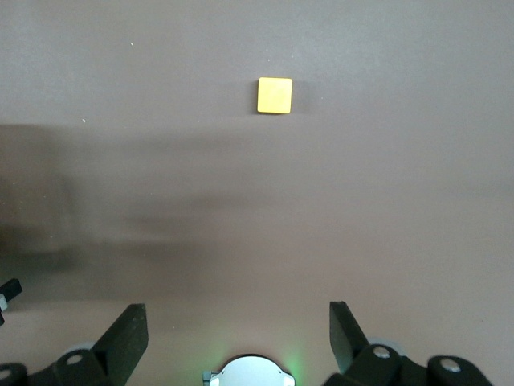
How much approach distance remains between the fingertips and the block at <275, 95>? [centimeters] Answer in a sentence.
In the pointing direction, the distance still to close between the jaws and the block at <275, 95> is 31.6 centimeters.
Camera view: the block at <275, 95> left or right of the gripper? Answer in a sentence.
From the hand's current position, the block at <275, 95> is to the right.
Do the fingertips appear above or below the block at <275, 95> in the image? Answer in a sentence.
In the image, the fingertips are below the block at <275, 95>.
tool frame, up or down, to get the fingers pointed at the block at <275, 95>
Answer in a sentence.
To aim directly at the block at <275, 95>, the end effector must shift, in its own frame, up.
